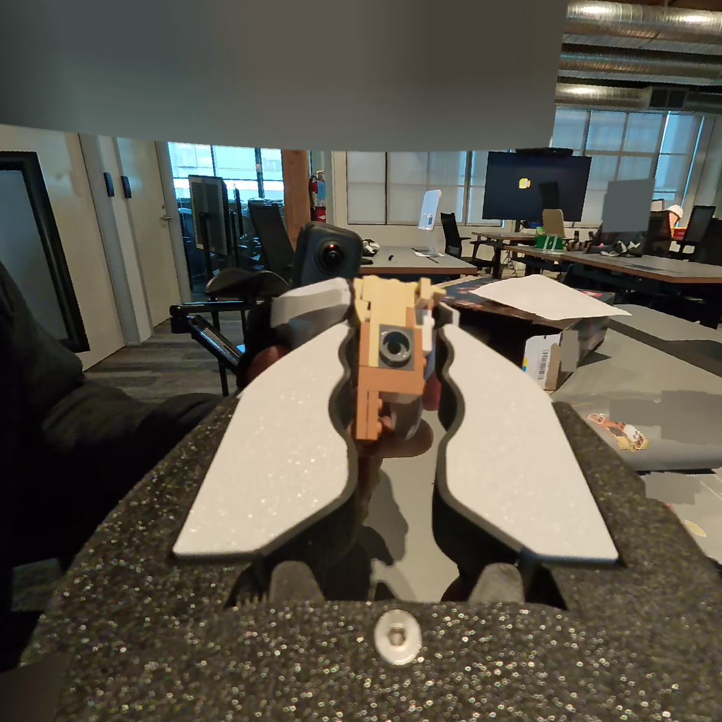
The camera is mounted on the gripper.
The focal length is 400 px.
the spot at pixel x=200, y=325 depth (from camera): 59.6 cm
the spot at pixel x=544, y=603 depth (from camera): 6.1 cm
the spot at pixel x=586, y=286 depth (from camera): 313.6 cm
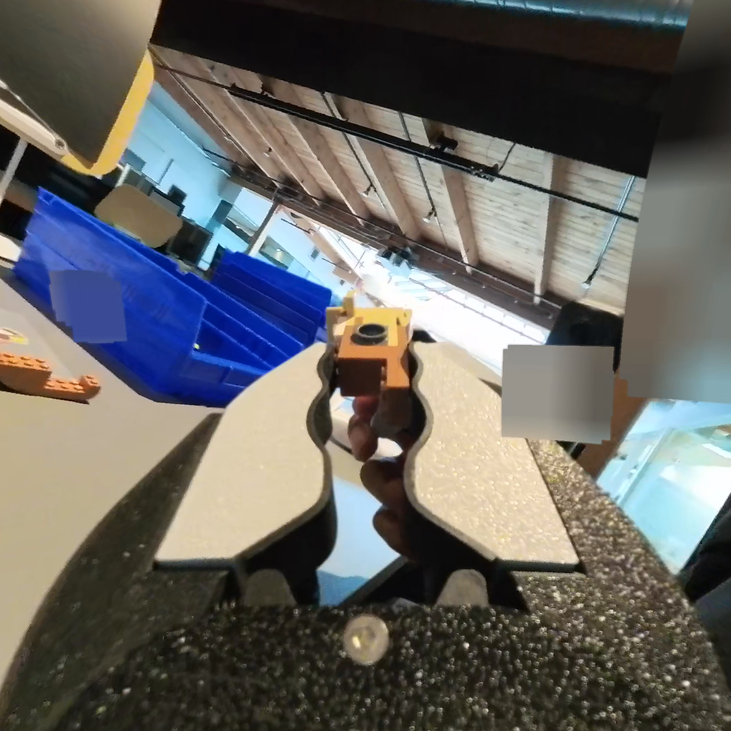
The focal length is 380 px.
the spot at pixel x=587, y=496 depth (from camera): 7.1 cm
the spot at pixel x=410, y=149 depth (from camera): 406.0 cm
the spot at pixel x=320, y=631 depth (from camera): 4.8 cm
